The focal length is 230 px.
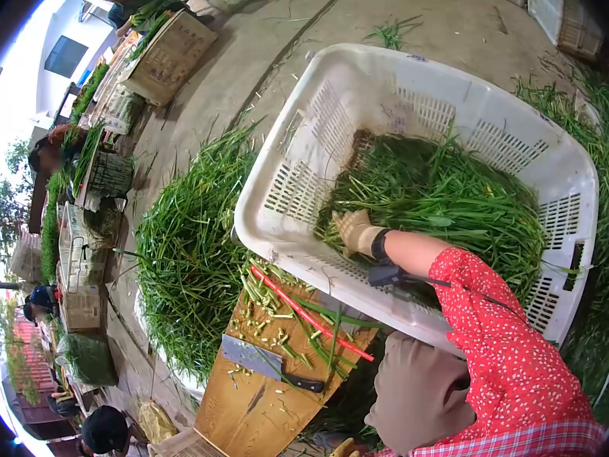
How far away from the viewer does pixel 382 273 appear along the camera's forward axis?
1.322 feet

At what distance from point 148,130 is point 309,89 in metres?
1.513

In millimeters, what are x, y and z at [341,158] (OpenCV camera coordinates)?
(111, -217, 690)

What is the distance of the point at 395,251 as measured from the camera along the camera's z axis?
1.261 ft

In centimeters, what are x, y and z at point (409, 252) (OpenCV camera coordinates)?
(17.7, 3.9, 36.5)

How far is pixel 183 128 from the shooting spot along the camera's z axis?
112.9cm

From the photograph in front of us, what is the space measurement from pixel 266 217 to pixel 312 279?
0.603ft

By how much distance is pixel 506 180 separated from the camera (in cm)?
43.3

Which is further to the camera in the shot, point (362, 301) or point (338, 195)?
point (338, 195)

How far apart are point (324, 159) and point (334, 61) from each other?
265 millimetres

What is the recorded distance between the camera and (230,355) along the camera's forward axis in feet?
1.696

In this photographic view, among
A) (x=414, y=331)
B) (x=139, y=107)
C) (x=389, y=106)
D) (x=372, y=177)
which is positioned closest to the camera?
(x=414, y=331)

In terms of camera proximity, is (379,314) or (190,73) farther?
(190,73)

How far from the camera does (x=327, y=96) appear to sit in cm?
48.3

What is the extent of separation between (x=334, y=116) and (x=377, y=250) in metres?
0.362

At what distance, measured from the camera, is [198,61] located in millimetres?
1245

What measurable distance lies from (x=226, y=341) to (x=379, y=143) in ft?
2.341

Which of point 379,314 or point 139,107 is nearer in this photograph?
point 379,314

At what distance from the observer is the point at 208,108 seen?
1.061m

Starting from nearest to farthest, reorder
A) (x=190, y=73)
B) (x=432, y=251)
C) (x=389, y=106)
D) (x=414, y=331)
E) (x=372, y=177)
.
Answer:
1. (x=414, y=331)
2. (x=432, y=251)
3. (x=389, y=106)
4. (x=372, y=177)
5. (x=190, y=73)

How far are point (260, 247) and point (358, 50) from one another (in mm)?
440

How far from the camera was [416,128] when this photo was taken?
1.851ft

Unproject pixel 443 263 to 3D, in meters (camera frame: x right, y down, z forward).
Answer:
(0.192, 0.047, 0.279)
